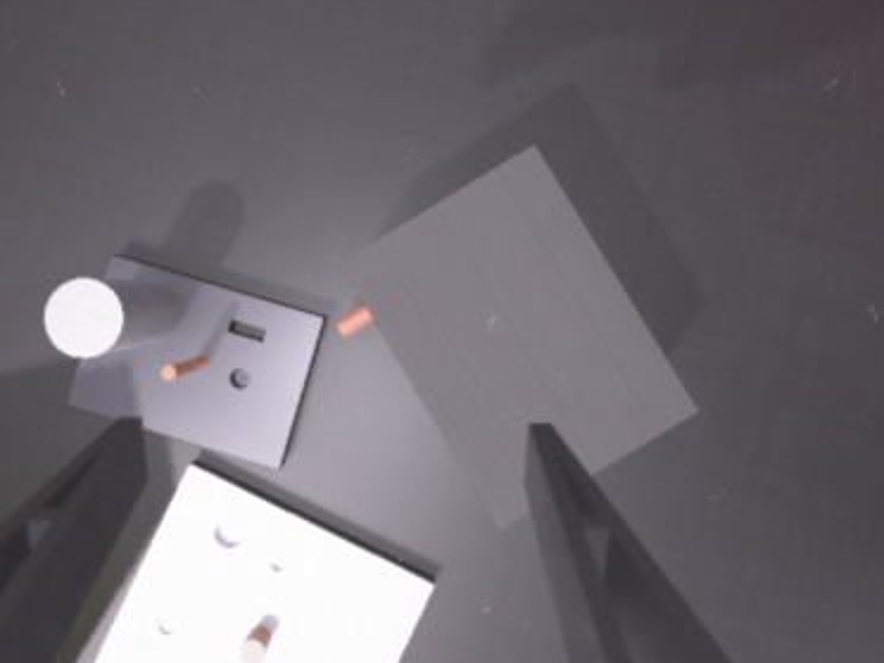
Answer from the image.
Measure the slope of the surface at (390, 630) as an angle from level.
0 deg
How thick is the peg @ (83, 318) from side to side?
2.6 centimetres
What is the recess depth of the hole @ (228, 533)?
0.6 centimetres
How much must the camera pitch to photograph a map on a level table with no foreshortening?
4 deg
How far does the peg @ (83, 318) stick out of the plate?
6.5 centimetres
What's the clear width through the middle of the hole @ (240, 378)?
0.9 centimetres
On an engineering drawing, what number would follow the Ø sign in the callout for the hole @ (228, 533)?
1.3 centimetres
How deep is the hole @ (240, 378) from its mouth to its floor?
0.9 centimetres
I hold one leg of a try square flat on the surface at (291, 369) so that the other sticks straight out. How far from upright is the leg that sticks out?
0 deg
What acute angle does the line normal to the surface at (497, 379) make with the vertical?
0 deg
